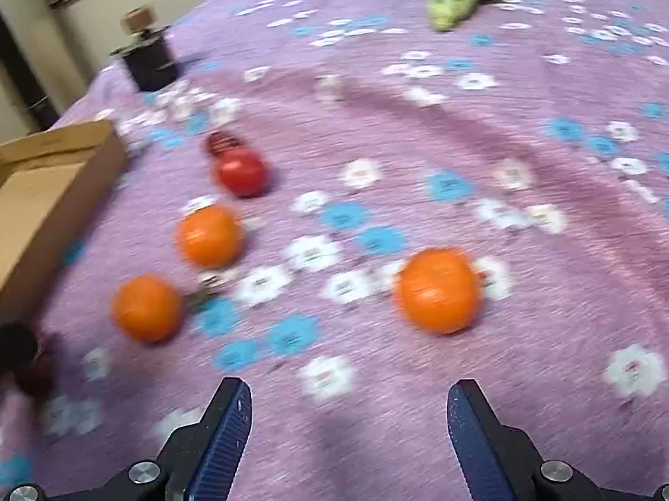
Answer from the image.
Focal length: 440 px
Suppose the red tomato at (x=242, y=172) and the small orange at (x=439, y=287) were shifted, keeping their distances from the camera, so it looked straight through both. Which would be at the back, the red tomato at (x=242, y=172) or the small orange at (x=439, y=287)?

The red tomato

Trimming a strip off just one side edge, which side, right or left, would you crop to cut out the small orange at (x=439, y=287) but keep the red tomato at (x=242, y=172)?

Right

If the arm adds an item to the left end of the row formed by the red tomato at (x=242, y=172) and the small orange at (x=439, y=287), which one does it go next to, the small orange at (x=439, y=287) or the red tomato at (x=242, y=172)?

The red tomato

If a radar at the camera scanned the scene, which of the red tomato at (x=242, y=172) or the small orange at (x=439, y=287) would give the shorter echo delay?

The small orange

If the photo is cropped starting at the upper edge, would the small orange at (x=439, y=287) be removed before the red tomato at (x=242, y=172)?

No

